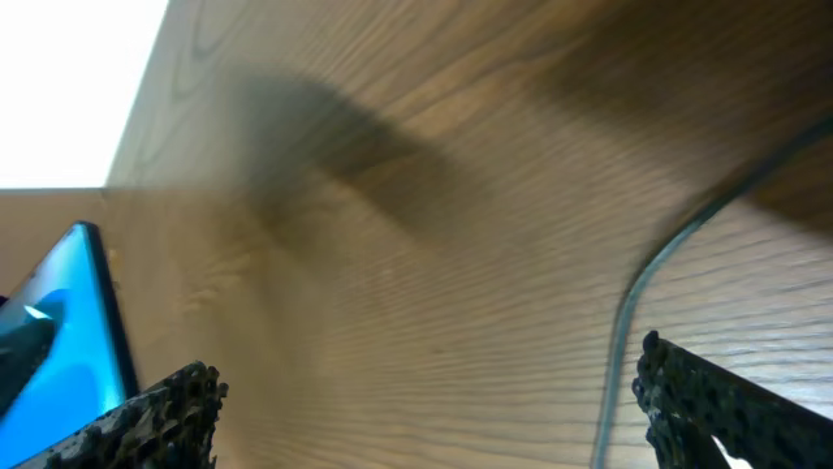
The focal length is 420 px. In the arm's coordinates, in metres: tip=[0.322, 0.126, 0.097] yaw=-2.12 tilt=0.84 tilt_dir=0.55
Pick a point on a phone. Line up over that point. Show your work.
Phone: pixel (82, 383)
Where the gripper would land: (602, 303)
Gap right in the picture ≈ -0.119 m
Gap up in the picture ≈ -0.024 m
Picture right, in the arm's axes = (cos(yaw), sin(yaw)) = (cos(-2.12), sin(-2.12)) = (-0.522, -0.853)
Picture up, in the arm's axes = (-sin(yaw), cos(yaw)) = (0.853, -0.522)
Move = gap right × picture right + gap up × picture up = -0.119 × (-0.522, -0.853) + (-0.024) × (0.853, -0.522) = (0.042, 0.114) m
Target = tip + move = (0.322, 0.126) + (0.042, 0.114) = (0.364, 0.240) m
Length of the move = √(0.042² + 0.114²) = 0.121 m
Lined up before moving (within 0.02 m)? 0.121 ≥ 0.02, so no
